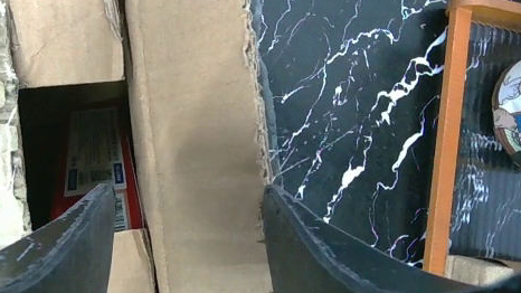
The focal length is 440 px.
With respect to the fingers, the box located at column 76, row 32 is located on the left.
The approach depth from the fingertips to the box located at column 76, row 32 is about 64 millimetres.
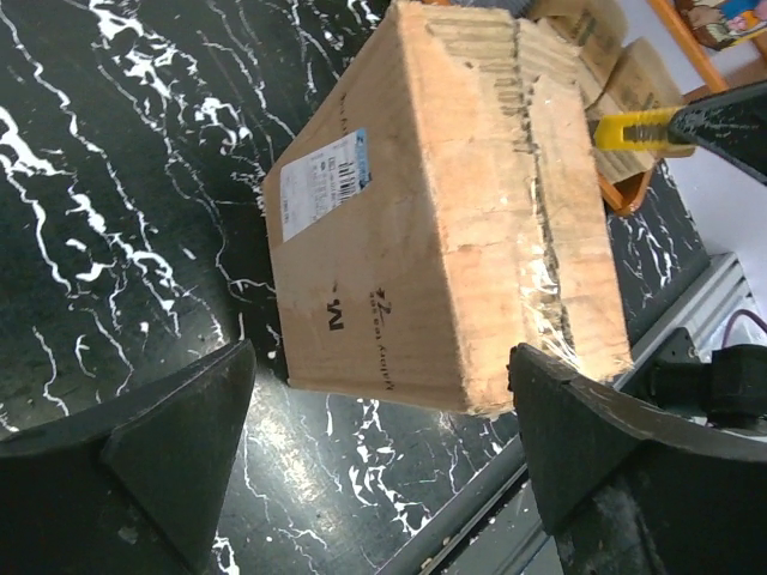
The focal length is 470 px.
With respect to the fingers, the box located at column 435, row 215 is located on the right.
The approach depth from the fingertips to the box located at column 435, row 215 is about 49 millimetres.
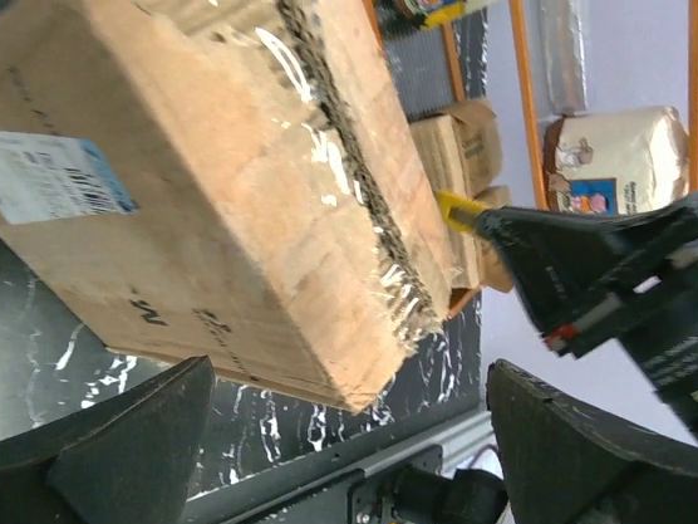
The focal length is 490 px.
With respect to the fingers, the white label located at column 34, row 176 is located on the left.
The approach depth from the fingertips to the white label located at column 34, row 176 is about 82 millimetres.
